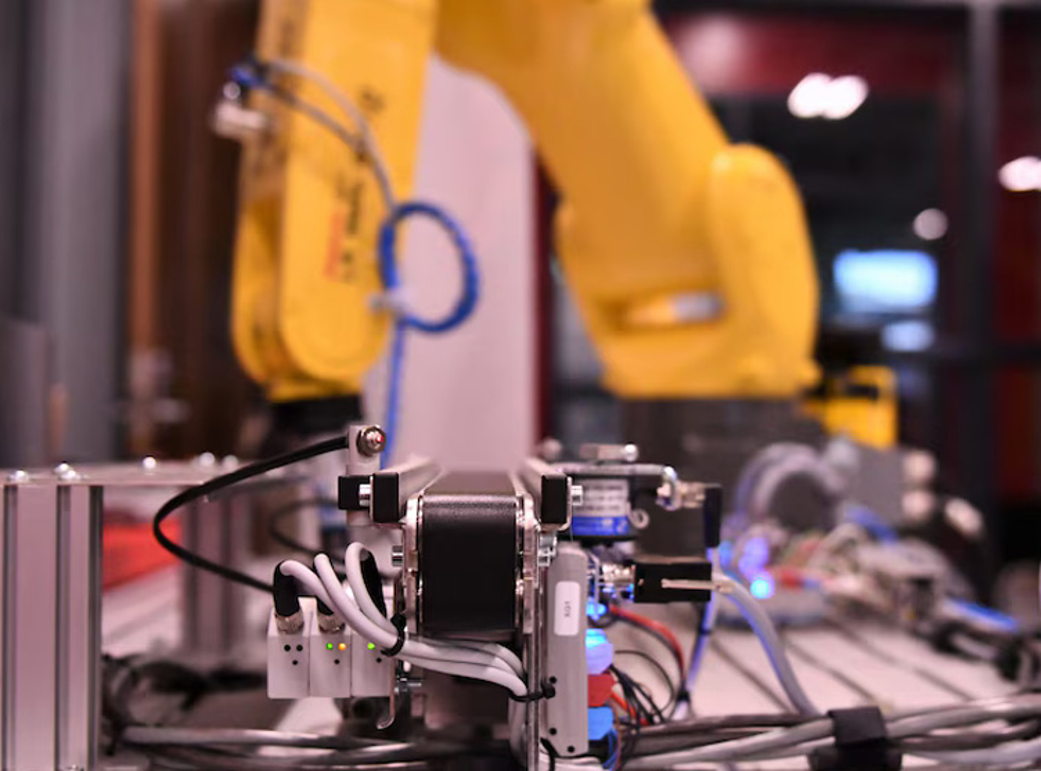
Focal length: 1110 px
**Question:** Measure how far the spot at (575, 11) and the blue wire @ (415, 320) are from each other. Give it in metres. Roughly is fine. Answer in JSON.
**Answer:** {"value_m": 0.30}

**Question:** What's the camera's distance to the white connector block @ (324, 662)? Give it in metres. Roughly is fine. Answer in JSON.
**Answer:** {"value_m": 0.47}

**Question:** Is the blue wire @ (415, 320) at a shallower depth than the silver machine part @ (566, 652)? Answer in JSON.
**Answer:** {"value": false}

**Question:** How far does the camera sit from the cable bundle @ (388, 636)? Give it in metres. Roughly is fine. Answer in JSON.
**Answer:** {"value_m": 0.43}

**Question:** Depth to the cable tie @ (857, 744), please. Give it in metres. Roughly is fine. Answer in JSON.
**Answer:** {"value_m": 0.52}

